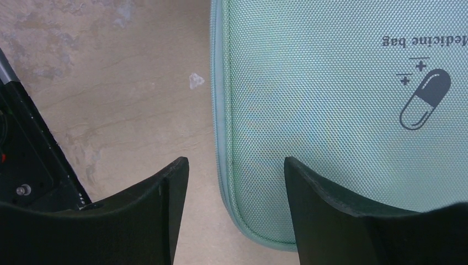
the mint-green woven-fabric medicine kit seen at (340, 73) horizontal side vs hand ... Right.
the pill icon seen at (431, 91) horizontal side vs hand ... Right.
camera depth of the mint-green woven-fabric medicine kit seen at (340, 73) ... 14.8 centimeters.
gripper advance to level with the pill icon seen at (431, 91) ... 2.9 centimeters.
